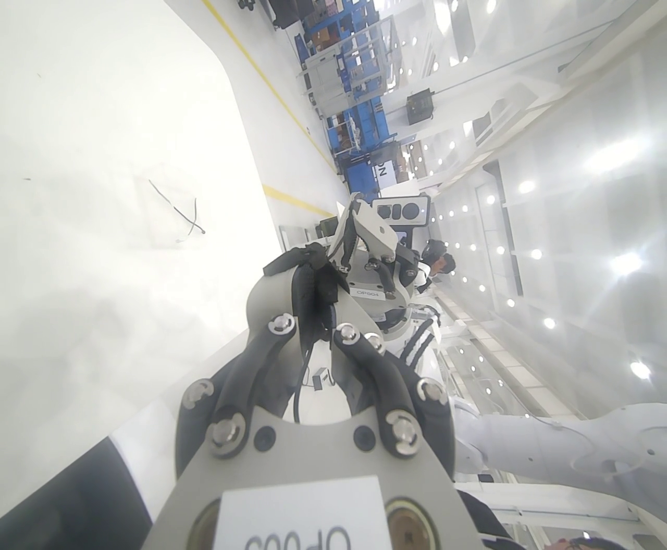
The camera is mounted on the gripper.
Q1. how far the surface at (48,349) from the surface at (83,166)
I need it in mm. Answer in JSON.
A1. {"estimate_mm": 181}

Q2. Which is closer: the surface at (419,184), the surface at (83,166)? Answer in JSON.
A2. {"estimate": "surface at (83,166)"}

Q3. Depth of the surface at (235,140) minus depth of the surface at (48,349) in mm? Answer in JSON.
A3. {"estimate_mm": 345}

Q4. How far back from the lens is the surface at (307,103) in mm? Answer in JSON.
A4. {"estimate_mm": 4304}

